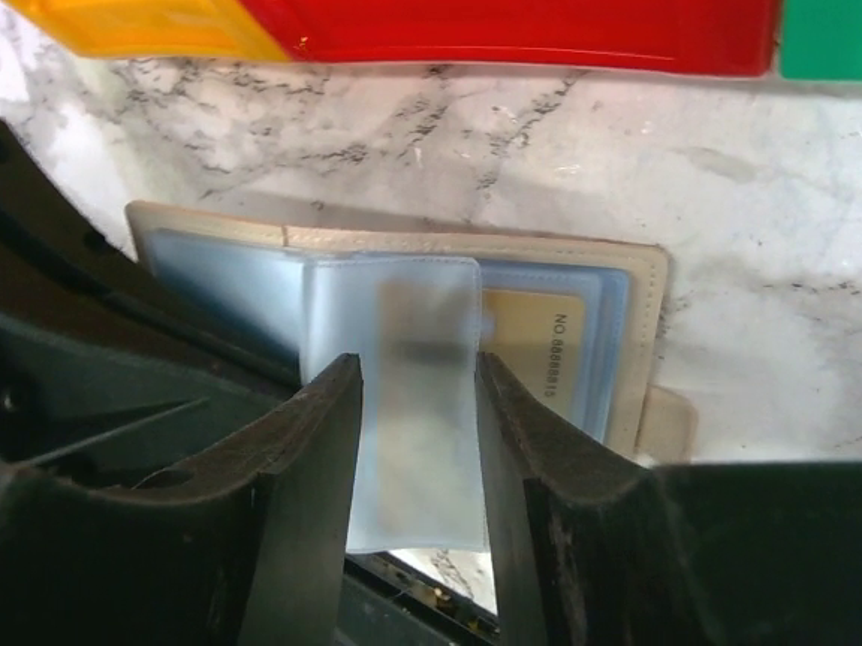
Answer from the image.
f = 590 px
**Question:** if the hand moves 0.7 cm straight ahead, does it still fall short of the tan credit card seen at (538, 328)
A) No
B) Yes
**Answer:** B

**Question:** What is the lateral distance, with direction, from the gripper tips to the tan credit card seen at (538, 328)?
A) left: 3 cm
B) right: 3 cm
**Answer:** B

